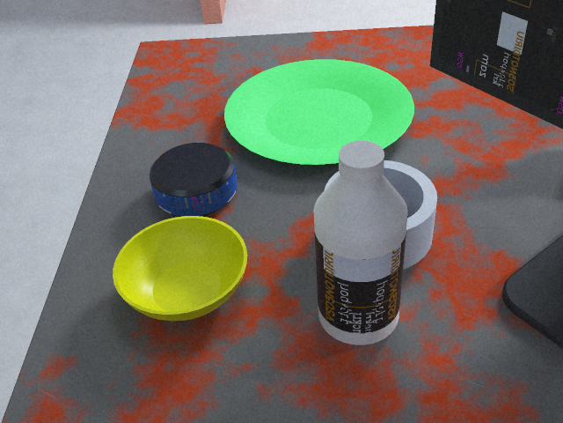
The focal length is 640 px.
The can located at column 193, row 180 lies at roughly 621 millimetres from the camera.
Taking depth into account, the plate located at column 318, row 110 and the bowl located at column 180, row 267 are 276 millimetres apart.
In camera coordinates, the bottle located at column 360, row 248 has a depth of 435 millimetres.
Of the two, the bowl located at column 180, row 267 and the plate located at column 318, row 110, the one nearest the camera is the bowl.
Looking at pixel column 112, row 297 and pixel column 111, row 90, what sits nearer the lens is pixel column 112, row 297.
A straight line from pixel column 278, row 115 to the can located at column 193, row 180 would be 174 millimetres long.
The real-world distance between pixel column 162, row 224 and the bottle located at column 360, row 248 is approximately 215 millimetres.
